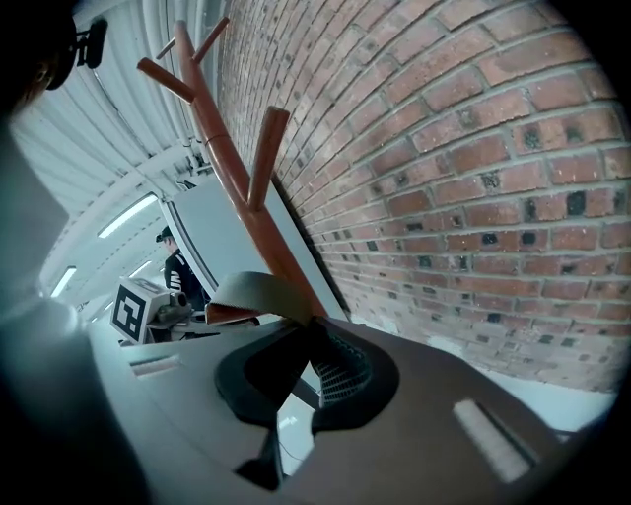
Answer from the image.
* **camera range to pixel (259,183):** 12.0 centimetres
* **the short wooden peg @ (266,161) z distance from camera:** 10.7 centimetres
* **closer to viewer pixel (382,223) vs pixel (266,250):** pixel (266,250)
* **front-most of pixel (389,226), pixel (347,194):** pixel (389,226)
